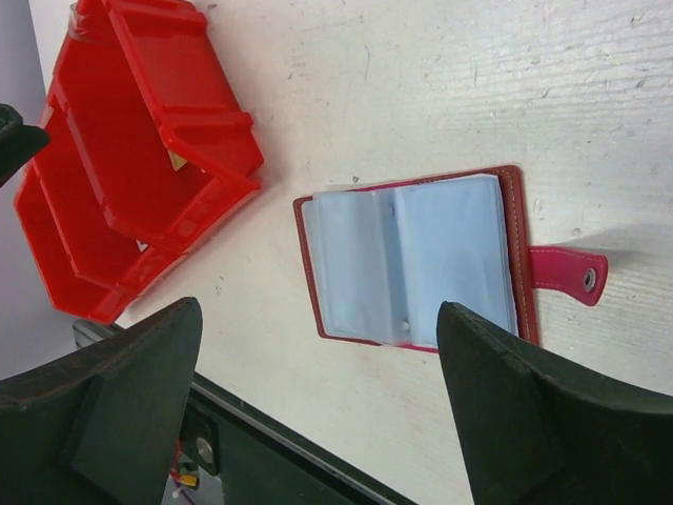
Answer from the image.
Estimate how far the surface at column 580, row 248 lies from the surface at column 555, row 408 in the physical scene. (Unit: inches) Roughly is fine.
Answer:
Close to 6 inches.
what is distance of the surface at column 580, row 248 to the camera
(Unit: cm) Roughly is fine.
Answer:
Depth: 21 centimetres.
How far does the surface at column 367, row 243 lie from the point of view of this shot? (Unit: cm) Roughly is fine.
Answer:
I'd estimate 29 centimetres.
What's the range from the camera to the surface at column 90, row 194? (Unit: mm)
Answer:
It's roughly 464 millimetres from the lens.
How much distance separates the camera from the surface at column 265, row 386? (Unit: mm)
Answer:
About 413 millimetres.
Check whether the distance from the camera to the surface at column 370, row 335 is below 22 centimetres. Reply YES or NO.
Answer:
NO
